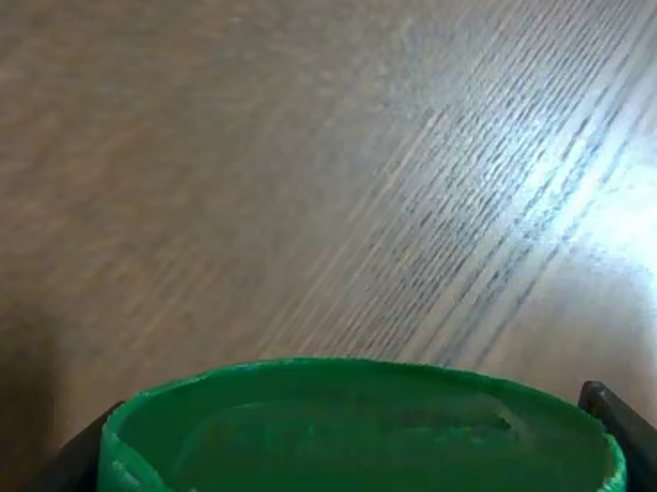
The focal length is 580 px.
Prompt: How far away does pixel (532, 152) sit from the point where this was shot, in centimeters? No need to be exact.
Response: Looks like 20cm.

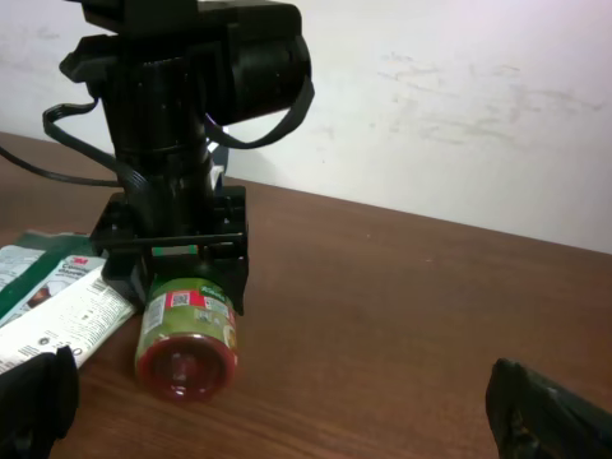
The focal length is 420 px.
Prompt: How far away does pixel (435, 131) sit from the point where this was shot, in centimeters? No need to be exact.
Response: Looks like 57cm.

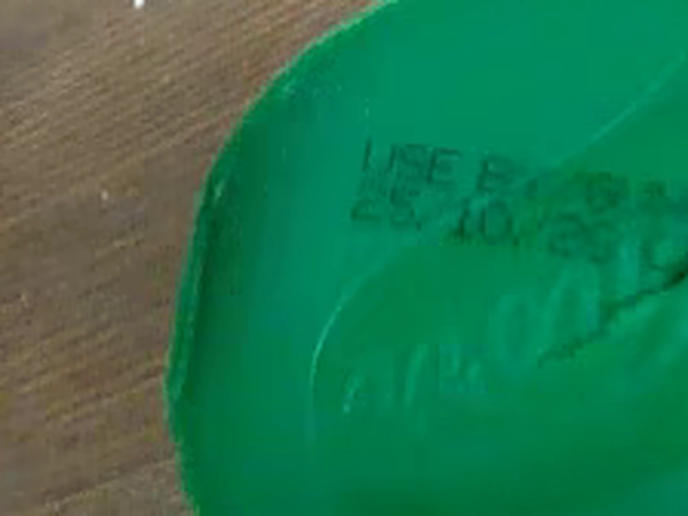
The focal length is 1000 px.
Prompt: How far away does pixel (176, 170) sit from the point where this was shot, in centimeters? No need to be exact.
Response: Looks like 20cm.

